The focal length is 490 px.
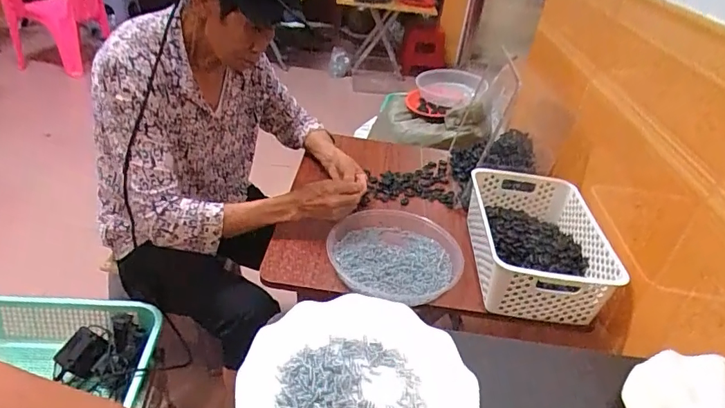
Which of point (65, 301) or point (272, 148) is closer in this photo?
point (65, 301)

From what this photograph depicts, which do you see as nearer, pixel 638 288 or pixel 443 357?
pixel 443 357

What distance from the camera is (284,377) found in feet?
1.283

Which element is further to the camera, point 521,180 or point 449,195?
point 449,195

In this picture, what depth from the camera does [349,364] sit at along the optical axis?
41.5cm

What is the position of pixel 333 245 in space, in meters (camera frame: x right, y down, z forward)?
(-0.052, 0.076, 0.892)

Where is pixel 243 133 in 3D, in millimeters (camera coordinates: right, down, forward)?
(-283, -169, 1167)

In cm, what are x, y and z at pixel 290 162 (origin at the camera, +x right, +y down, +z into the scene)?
(-19.7, -11.4, 133.0)

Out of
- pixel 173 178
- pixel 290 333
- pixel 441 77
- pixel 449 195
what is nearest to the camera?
pixel 290 333

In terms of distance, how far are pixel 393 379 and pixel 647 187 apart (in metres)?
0.790

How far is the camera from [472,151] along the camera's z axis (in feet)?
3.878

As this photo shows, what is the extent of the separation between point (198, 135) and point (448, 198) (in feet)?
1.816

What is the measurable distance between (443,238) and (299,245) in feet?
0.897

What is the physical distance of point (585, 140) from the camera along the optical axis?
93.6 cm

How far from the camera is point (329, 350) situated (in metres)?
0.425

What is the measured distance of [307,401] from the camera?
1.232ft

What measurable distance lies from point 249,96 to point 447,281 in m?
0.653

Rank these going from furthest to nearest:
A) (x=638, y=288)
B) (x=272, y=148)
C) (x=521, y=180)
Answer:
(x=272, y=148), (x=521, y=180), (x=638, y=288)

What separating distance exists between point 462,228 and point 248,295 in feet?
1.503

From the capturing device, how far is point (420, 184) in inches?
45.28

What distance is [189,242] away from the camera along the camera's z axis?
2.865 ft

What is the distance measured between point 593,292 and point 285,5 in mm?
711

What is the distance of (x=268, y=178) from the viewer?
1.411m
